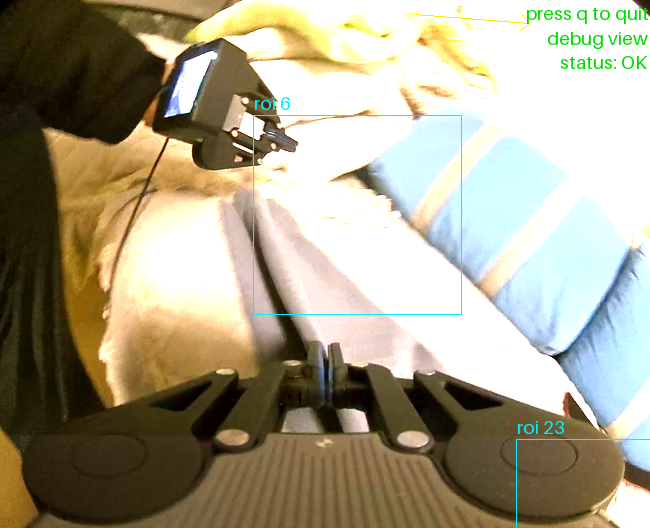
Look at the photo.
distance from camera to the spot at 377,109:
594 mm.
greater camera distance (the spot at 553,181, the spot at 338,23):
The spot at 553,181.
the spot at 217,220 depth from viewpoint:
340 mm.
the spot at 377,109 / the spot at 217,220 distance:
446 mm.
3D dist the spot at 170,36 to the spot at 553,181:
1212 mm.
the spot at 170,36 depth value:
757 mm.
